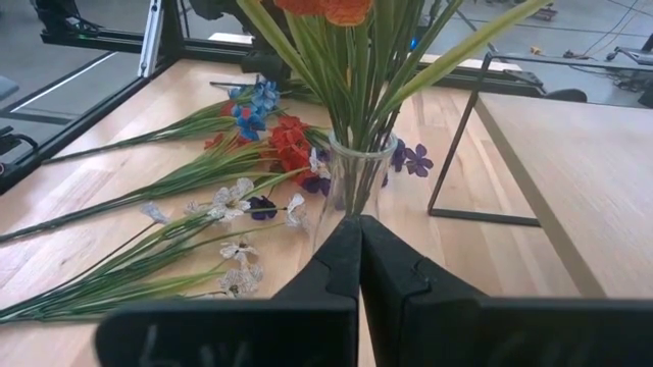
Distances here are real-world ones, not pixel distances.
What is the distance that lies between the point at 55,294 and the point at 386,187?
1.087 ft

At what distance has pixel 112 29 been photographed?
0.704 m

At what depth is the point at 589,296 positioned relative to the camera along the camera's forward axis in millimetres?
136

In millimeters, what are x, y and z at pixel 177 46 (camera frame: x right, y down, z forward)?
(-299, -270, 657)

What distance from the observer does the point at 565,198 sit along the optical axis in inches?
6.85

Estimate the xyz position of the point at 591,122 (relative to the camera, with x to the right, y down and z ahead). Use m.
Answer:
(0.200, -0.044, 0.247)

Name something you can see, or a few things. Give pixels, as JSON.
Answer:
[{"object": "vase", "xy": [359, 173]}]

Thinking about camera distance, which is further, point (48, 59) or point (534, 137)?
point (48, 59)

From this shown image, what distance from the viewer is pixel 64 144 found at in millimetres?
428

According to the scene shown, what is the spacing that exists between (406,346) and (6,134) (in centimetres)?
49.4

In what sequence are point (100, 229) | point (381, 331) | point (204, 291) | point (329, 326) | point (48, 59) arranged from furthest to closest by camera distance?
1. point (48, 59)
2. point (100, 229)
3. point (204, 291)
4. point (381, 331)
5. point (329, 326)

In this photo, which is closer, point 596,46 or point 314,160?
point 314,160

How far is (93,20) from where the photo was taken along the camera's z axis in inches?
27.81

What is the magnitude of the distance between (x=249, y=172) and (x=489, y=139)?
365mm

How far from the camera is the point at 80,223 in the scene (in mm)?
325

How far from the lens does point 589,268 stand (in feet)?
0.455

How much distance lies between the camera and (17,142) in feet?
1.256

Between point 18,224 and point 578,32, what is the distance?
5.100 metres
